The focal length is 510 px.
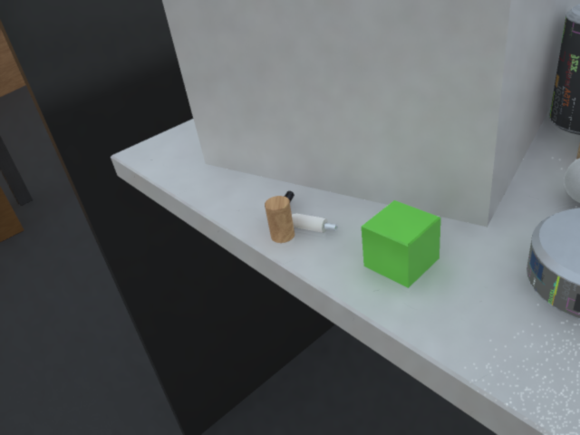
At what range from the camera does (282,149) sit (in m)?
0.486

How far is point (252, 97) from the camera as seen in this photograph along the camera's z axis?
47.0 cm

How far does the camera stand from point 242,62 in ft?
1.490

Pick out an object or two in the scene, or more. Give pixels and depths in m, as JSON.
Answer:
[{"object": "plug", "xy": [313, 223], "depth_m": 0.428}, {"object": "cylinder", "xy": [279, 218], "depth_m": 0.414}, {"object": "block", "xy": [401, 242], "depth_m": 0.347}]

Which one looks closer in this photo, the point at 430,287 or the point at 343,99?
the point at 430,287

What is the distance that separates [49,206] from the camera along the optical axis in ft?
7.295

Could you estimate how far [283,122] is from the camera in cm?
46.7

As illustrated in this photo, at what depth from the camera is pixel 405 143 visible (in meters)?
0.408

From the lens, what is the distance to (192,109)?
52.4cm

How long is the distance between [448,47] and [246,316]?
3.030ft

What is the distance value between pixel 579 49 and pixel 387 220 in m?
0.264

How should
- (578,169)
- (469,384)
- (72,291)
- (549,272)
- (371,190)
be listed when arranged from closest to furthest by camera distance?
(469,384) → (549,272) → (578,169) → (371,190) → (72,291)

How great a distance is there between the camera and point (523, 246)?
0.385 metres

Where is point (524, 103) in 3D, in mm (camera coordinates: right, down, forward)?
(194, -94, 425)

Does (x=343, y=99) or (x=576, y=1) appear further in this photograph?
(x=576, y=1)

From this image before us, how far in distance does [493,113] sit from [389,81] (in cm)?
7.9

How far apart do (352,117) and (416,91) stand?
0.061 m

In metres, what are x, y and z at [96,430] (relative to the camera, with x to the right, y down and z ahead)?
(-0.479, 0.528, 1.272)
